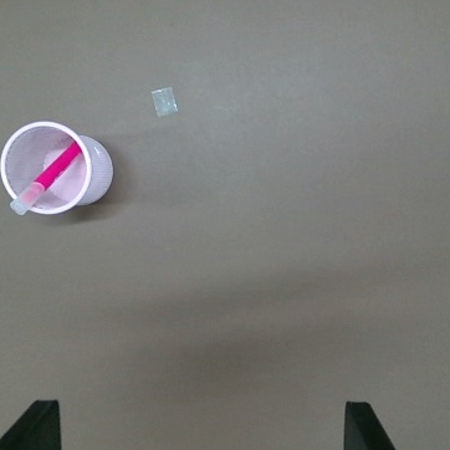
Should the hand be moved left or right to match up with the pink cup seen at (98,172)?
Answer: From the hand's current position, the pink cup seen at (98,172) is to the left.
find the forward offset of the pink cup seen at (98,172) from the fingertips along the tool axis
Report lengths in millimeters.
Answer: The gripper's remaining advance to be level with the pink cup seen at (98,172) is 349 mm.
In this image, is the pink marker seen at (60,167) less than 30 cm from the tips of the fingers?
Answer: Nope.
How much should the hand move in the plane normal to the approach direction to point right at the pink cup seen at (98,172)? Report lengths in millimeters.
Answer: Aligning the claw with the pink cup seen at (98,172) in the gripper frame takes 133 mm left and 93 mm up.
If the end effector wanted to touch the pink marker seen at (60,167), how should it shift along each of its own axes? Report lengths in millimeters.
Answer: The TCP reaches the pink marker seen at (60,167) after a tool-frame translation of 173 mm left, 98 mm up and 349 mm forward.
